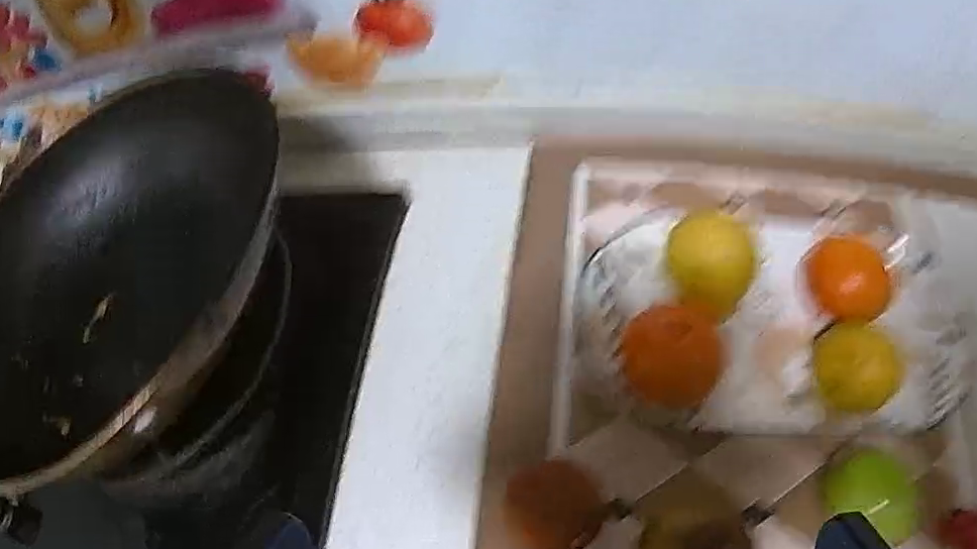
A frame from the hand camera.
Report the depth value at the orange at <669, 353>. Round it. From the look of it, the orange at <669, 353> is 34 centimeters from the camera.
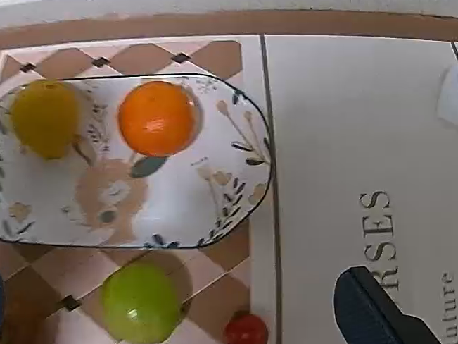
Report the depth value at the patterned oval tray. Round it. From the look of it, the patterned oval tray is 37 centimeters from the camera.
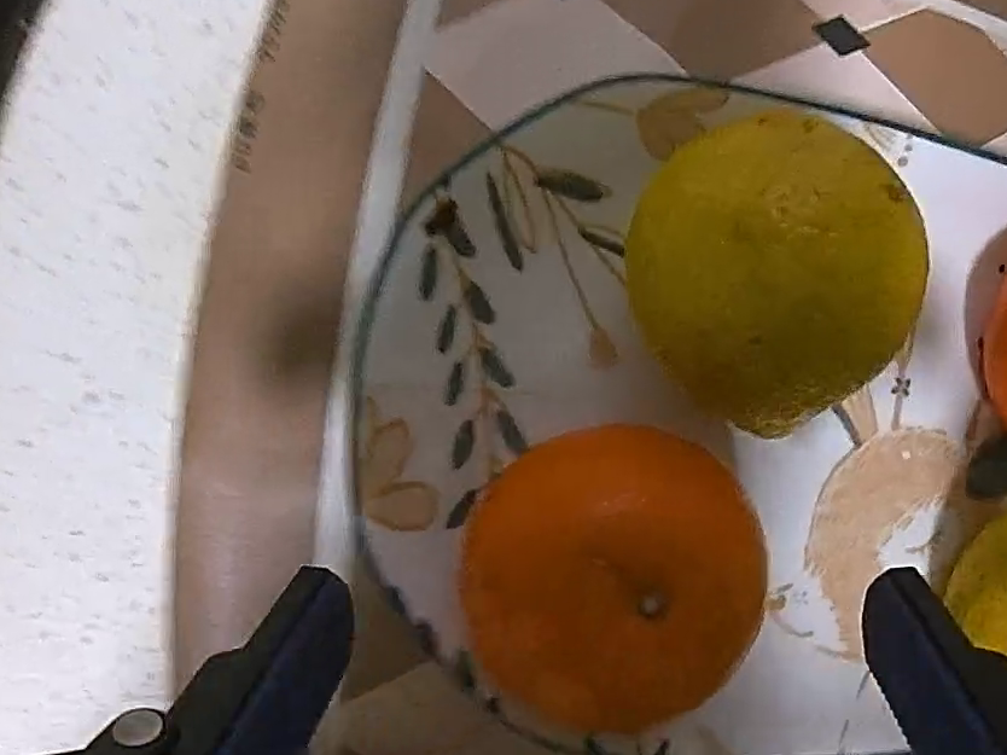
Report the depth value at the orange at <615, 555>. Round it. From the look of it, the orange at <615, 555> is 13 centimeters from the camera.
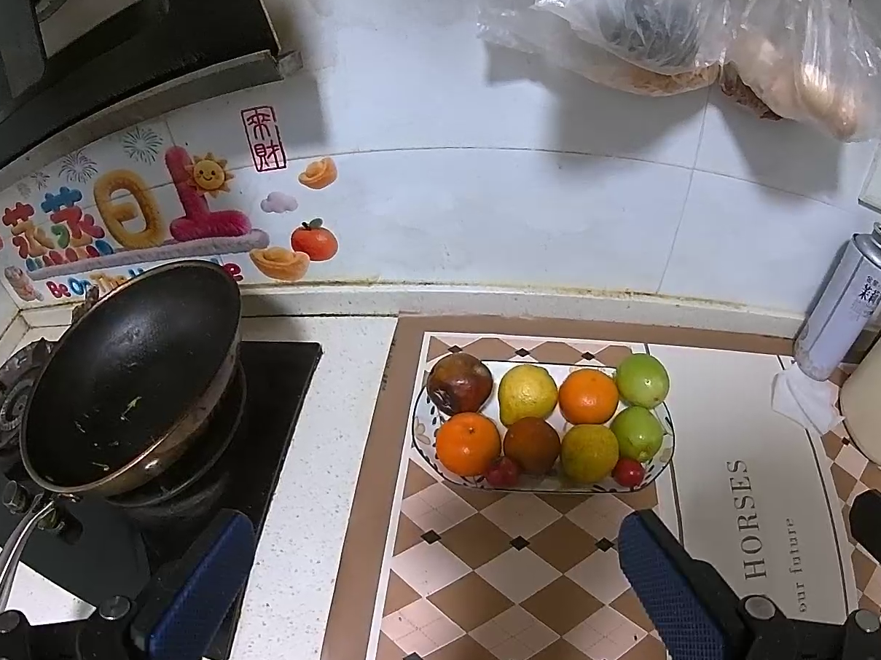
Report the depth value at the black pan at <132, 382>. Round it. From the look of it, the black pan at <132, 382> is 47 centimeters from the camera.
